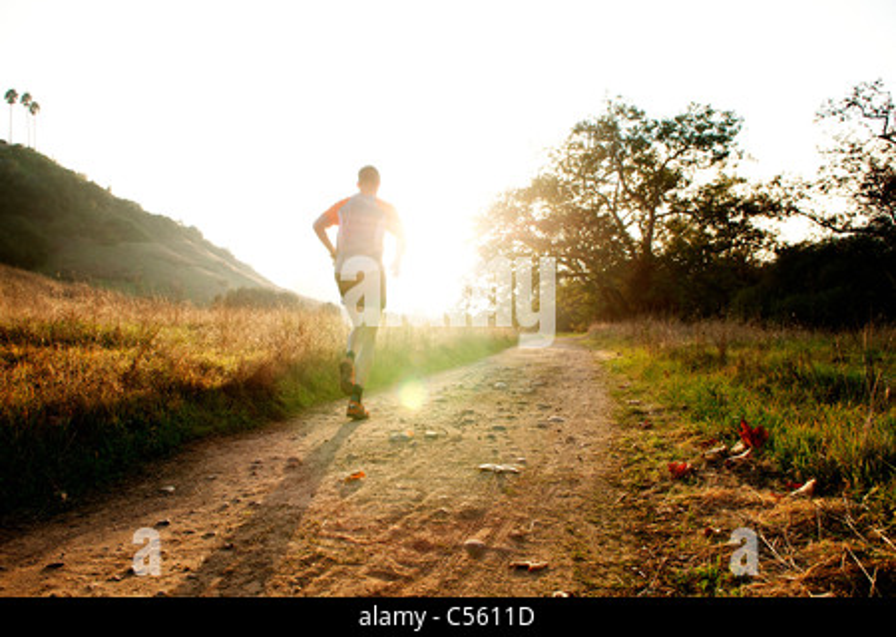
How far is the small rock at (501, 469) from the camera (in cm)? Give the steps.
Edge pixels: (478, 467), (520, 470)
Actual size ~ 29.9 cm
Size in the image = sqrt((520 - 478)**2 + (470 - 467)**2) = 42 px
Focal length ~ 440 px
Depth = focal length * actual size / size in the image = 440 * 29.9 / 42 = 313.2 cm
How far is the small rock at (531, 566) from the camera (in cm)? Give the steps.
Edge pixels: (508, 565), (548, 567)
Actual size ~ 16.8 cm
Size in the image = sqrt((548 - 508)**2 + (567 - 565)**2) = 40 px
Depth = focal length * actual size / size in the image = 440 * 16.8 / 40 = 184.8 cm
